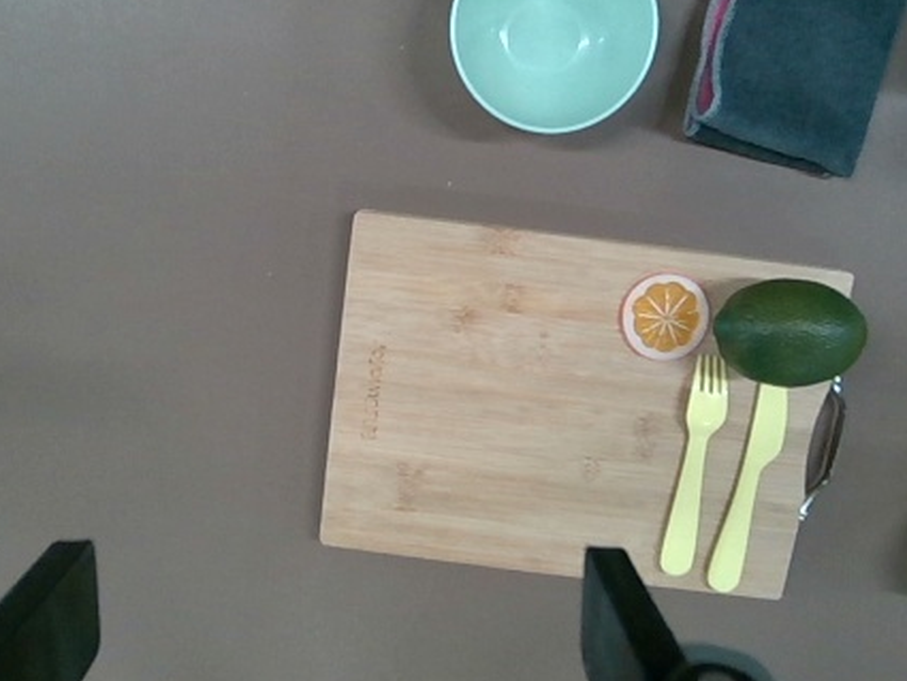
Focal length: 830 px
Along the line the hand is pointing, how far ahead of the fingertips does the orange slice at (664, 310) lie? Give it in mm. The fingertips would come level with the orange slice at (664, 310) after a forward move of 374 mm.
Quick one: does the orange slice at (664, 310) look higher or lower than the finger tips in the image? The orange slice at (664, 310) is higher in the image.
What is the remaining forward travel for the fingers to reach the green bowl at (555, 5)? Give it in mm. The approach-axis offset between the TCP and the green bowl at (555, 5) is 368 mm.
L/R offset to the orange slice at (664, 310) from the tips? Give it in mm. The side offset from the fingertips to the orange slice at (664, 310) works out to 186 mm to the right.
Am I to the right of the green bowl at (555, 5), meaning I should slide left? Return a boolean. False
